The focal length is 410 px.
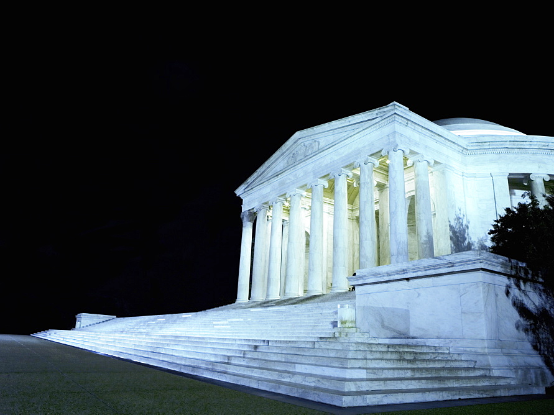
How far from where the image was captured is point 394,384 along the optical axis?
9473 mm

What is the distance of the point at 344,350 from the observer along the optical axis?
11411 millimetres

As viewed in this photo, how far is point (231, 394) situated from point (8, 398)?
406 cm

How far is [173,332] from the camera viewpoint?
91.0 feet

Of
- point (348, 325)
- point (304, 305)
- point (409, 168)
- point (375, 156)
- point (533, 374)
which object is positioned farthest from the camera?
point (409, 168)

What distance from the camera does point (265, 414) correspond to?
662cm

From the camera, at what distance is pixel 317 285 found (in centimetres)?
3450

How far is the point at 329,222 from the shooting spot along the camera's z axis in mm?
47410

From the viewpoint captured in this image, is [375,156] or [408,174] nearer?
[375,156]

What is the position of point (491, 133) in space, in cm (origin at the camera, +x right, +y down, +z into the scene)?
(2178, -748, 4122)

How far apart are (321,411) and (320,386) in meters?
2.17

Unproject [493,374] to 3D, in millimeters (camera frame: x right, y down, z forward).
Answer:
(6458, 4982, 12115)

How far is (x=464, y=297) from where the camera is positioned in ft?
45.4

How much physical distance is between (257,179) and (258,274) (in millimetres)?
10676

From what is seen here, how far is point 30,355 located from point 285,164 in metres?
29.5

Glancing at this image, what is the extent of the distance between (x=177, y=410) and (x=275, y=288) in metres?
34.1

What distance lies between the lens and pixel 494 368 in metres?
12.2

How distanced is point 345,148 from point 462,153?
10.8 m

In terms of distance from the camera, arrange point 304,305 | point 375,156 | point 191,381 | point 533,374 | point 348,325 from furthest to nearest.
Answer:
1. point 375,156
2. point 304,305
3. point 348,325
4. point 533,374
5. point 191,381

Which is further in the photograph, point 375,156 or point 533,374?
point 375,156

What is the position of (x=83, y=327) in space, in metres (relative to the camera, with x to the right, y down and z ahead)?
(-22.16, 13.76, 46.88)

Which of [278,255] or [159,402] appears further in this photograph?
[278,255]

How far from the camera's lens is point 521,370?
491 inches
